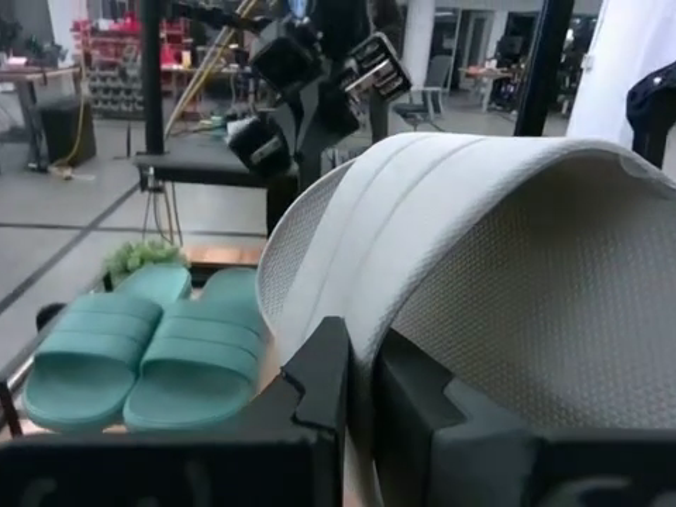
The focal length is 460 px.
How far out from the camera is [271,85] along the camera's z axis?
413 mm

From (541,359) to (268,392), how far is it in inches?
4.29

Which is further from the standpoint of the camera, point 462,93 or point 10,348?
point 462,93

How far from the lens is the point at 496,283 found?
0.501ft

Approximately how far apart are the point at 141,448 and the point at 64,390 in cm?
40.2

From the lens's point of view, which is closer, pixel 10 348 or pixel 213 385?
pixel 213 385

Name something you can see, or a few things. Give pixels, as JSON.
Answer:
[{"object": "wide strap", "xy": [313, 304]}]

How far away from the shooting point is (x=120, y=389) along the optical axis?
36.4 centimetres

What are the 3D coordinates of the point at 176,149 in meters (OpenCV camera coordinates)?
(-0.448, -0.287, 1.239)

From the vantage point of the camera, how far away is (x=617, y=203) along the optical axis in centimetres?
13.7

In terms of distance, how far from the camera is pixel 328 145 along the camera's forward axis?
0.379m

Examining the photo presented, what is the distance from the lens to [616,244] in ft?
0.462

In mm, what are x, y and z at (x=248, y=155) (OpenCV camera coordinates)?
(-88, -96, 445)

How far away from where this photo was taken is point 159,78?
1.088 meters

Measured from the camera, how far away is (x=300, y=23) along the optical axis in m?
0.391

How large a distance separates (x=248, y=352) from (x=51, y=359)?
0.566ft

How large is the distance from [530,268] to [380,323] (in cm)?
8.3

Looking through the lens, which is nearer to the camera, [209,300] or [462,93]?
[209,300]
